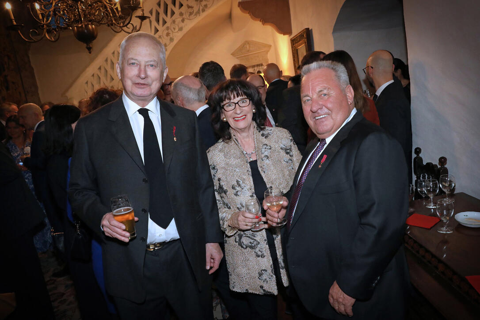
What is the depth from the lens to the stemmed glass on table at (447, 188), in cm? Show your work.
Edge pixels: (447, 174), (447, 199)
Physical size parallel to the image plane ≈ 18.8 cm
Size in the image = 199 − 174 = 25 px
Focal length ≈ 300 px
Distance from the camera = focal length × physical size / size in the image = 300 × 18.8 / 25 = 225.6 cm
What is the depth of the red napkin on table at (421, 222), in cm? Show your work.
Edge pixels: (407, 218), (436, 223)
Physical size parallel to the image plane ≈ 22.4 cm
Size in the image = √((436 − 407)² + (223 − 218)²) = 29 px
Distance from the camera = focal length × physical size / size in the image = 300 × 22.4 / 29 = 231.7 cm
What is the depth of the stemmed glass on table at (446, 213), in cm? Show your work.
Edge pixels: (445, 198), (445, 233)
Physical size parallel to the image plane ≈ 23.1 cm
Size in the image = 233 − 198 = 35 px
Distance from the camera = focal length × physical size / size in the image = 300 × 23.1 / 35 = 198.0 cm
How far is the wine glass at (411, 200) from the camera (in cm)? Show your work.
Edge pixels: (412, 184), (411, 213)
Physical size parallel to the image plane ≈ 27.3 cm
Size in the image = √((412 − 411)² + (213 − 184)²) = 29 px
Distance from the camera = focal length × physical size / size in the image = 300 × 27.3 / 29 = 282.4 cm
